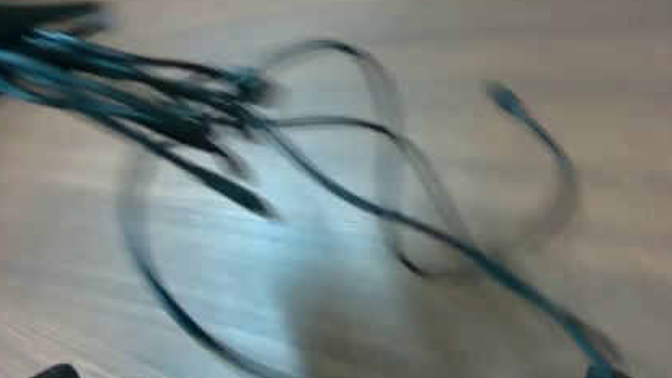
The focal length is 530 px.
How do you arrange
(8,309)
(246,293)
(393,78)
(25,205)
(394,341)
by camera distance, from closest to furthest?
(394,341), (246,293), (393,78), (8,309), (25,205)

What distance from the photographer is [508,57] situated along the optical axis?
0.346 meters

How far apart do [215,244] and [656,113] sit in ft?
0.966

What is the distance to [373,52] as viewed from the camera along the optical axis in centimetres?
40.3

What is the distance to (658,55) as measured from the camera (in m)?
0.301

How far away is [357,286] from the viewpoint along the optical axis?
0.319 metres

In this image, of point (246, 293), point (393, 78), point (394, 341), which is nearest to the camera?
point (394, 341)

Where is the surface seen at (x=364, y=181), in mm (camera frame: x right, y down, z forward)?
(19, -5, 352)

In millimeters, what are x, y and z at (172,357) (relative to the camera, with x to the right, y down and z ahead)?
(-113, 116, 357)

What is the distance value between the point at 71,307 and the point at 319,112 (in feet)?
0.840

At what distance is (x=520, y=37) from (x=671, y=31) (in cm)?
8.6

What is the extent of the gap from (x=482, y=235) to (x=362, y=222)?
77mm

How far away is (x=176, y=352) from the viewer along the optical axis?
356 mm

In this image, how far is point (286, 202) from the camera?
37.4cm

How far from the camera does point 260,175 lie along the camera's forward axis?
0.397m

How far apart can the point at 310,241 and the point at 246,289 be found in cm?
5.6

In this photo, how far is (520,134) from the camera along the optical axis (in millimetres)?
317

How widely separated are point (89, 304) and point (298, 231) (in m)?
0.191

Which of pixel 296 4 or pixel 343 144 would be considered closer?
pixel 343 144

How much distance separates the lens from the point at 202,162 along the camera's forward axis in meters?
0.433

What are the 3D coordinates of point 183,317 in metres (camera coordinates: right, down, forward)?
(-0.107, 0.090, 0.366)

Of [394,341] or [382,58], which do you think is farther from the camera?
[382,58]

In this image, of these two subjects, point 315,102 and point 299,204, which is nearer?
point 299,204
